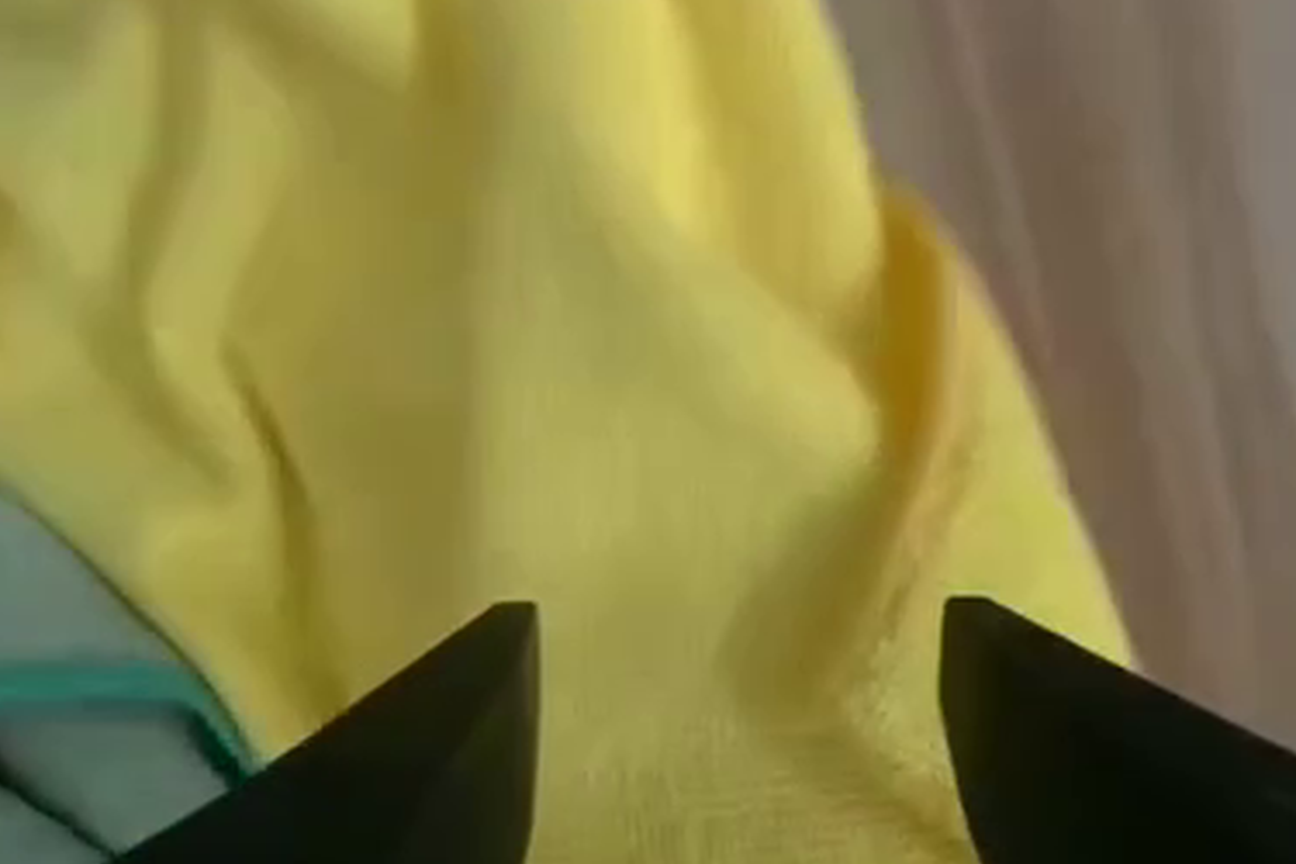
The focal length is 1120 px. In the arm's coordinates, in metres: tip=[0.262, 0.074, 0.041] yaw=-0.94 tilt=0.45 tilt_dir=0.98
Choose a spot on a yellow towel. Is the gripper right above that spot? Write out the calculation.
Yellow towel: at (330, 226)
Going straight down, the gripper lands at: (773, 618)
Gap right in the image ≈ -0.067 m
Gap up in the image ≈ 0.058 m
Image right, in the arm's axes = (cos(yaw), sin(yaw)) = (cos(-0.94), sin(-0.94)) = (0.590, -0.808)
Image up, in the arm's axes = (-sin(yaw), cos(yaw)) = (0.808, 0.590)
Move = gap right · image right + gap up · image up = -0.067 · (0.590, -0.808) + 0.058 · (0.808, 0.590) = (0.007, 0.088) m
Target = tip + move = (0.262, 0.074) + (0.007, 0.088) = (0.269, 0.162) m
Distance to move = √(0.007² + 0.088²) = 0.088 m
Lined up (within 0.02 m)? 0.088 ≥ 0.02, so no
